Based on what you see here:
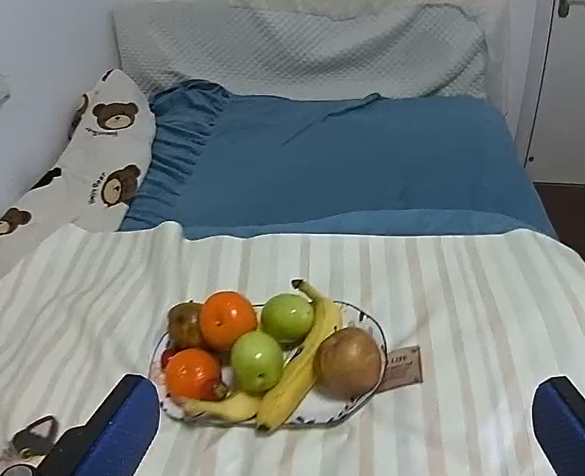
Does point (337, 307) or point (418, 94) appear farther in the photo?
point (418, 94)

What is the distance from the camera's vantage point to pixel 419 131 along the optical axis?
4.748 ft

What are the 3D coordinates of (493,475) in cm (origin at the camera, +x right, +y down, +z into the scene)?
(17.4, 21.3, 33.7)

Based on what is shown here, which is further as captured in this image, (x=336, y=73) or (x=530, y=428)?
(x=336, y=73)

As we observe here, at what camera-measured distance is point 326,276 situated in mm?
581

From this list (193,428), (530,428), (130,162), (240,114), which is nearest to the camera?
(530,428)

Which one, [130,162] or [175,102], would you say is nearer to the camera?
[130,162]

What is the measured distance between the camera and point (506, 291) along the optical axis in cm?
49.0

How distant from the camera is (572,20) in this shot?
1.444 meters

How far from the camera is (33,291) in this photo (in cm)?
61.6

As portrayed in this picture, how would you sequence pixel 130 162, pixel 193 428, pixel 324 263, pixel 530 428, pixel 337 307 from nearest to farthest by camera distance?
pixel 530 428 → pixel 193 428 → pixel 337 307 → pixel 324 263 → pixel 130 162

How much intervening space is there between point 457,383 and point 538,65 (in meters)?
1.714

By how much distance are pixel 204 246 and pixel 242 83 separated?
1.288 metres

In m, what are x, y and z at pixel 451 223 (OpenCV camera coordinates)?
(0.230, -0.022, 0.635)

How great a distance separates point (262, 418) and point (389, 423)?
122mm

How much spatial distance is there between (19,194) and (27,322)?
0.852 metres

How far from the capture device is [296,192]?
4.188ft

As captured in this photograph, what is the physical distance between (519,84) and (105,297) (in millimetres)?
1792

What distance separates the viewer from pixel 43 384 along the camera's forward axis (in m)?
0.473

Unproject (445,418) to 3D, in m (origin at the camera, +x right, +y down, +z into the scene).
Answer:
(0.141, 0.172, 0.390)

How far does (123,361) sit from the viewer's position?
0.504m

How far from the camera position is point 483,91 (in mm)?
1640

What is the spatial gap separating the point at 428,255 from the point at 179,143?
3.786 ft
